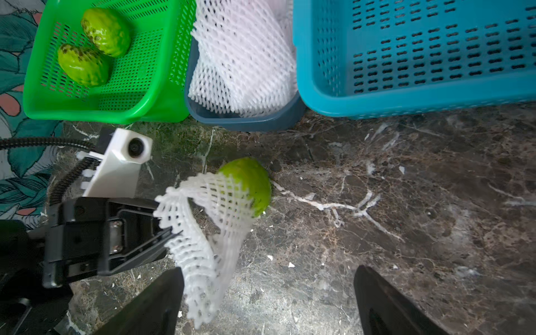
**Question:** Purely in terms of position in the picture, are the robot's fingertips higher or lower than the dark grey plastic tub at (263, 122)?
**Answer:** Lower

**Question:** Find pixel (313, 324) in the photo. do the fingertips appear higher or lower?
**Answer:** Higher

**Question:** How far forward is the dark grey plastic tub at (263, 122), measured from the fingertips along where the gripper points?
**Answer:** About 5.6 inches

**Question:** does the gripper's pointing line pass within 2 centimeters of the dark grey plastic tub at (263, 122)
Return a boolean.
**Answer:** False

